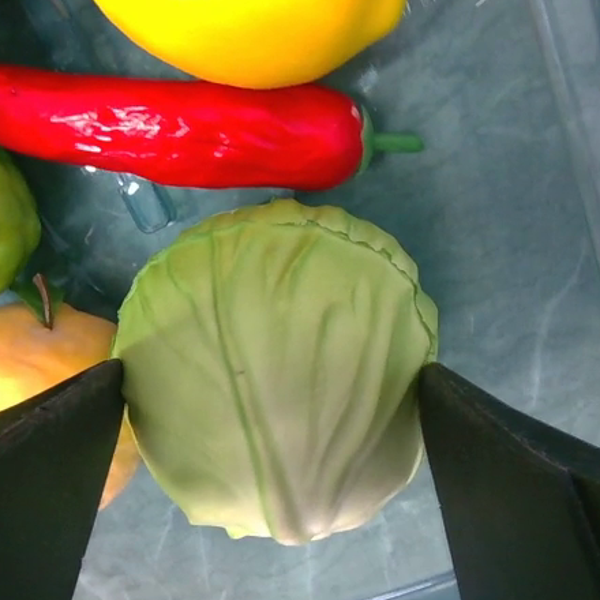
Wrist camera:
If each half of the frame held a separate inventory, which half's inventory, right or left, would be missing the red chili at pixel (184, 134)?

Right.

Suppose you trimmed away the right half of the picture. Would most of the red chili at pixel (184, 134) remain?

Yes.

